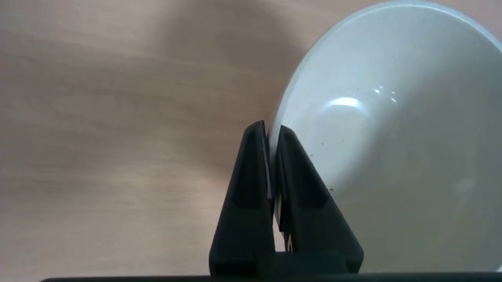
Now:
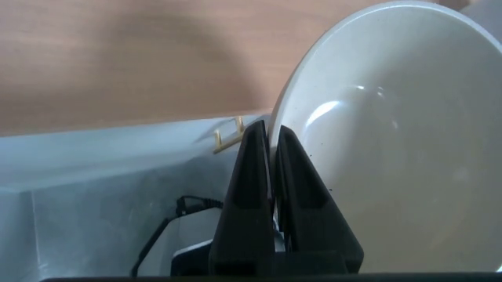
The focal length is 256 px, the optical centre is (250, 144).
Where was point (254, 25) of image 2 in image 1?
hidden
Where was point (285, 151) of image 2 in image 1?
on the gripper
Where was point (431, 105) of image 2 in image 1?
out of view
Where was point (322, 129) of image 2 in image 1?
moved
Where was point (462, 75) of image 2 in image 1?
out of view
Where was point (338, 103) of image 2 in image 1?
moved
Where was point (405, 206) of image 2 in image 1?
out of view
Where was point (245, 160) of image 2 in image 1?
on the gripper
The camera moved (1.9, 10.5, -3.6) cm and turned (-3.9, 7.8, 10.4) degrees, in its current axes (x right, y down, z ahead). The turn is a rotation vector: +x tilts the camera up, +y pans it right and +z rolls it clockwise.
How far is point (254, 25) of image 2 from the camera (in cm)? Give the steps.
In image 1: hidden, so can't triangulate
Estimated depth ≈ 25.7 cm
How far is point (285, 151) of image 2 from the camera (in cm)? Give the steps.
In image 1: it moves with the camera, so can't triangulate
Estimated depth ≈ 9.6 cm
